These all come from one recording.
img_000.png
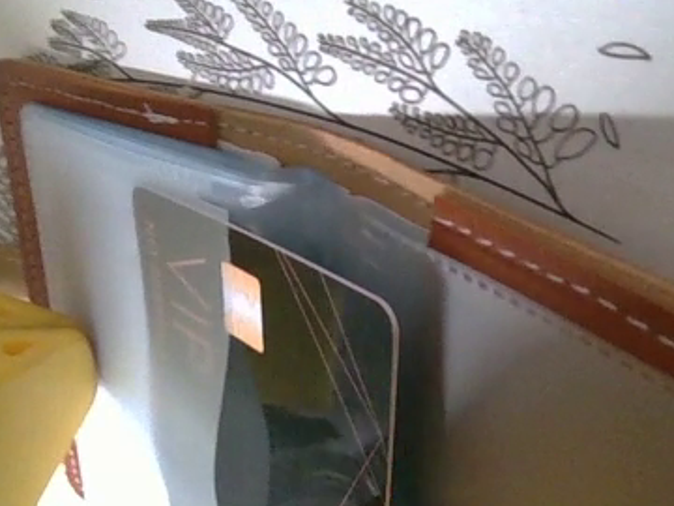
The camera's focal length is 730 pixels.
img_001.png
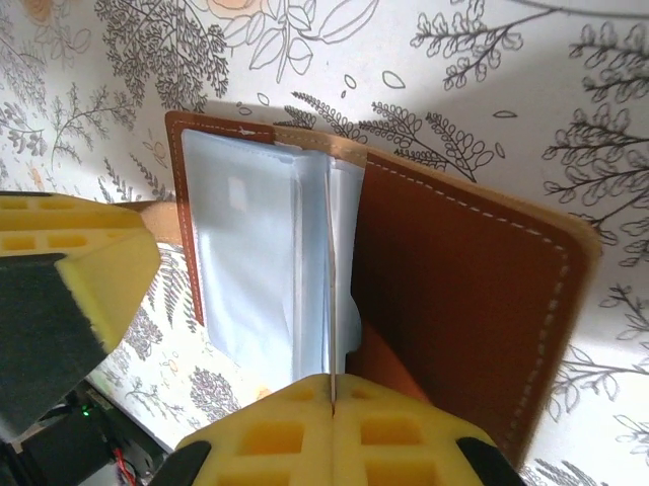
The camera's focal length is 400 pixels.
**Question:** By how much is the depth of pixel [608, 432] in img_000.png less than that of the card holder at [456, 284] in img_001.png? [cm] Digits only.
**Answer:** 2.6

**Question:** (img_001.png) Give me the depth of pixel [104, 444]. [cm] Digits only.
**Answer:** 37.6

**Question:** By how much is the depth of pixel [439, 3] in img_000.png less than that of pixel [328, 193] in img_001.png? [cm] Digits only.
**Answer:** 3.0

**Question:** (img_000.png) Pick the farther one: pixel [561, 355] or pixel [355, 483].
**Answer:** pixel [355, 483]

